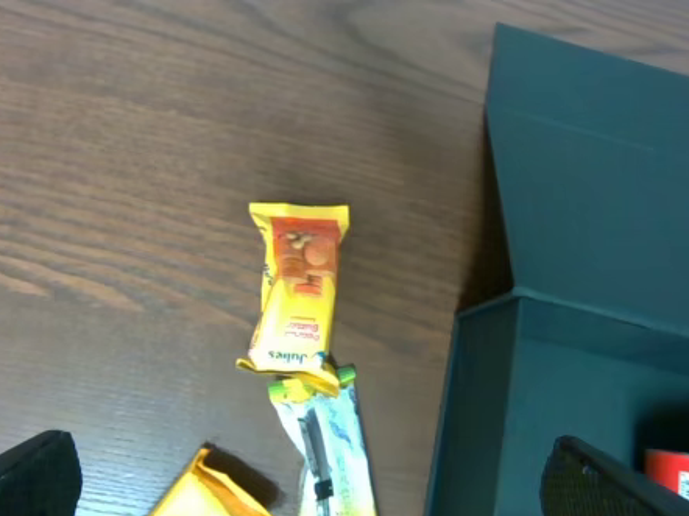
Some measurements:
In this gripper-camera shot, is the yellow cracker packet near 301,231 positioned more than 0.1 metres from the fingertips, measured point to point?
=> Yes
Could the fingertips reach the small yellow packet near 204,515 only by traveling more than 0.1 metres in a straight line?
=> Yes
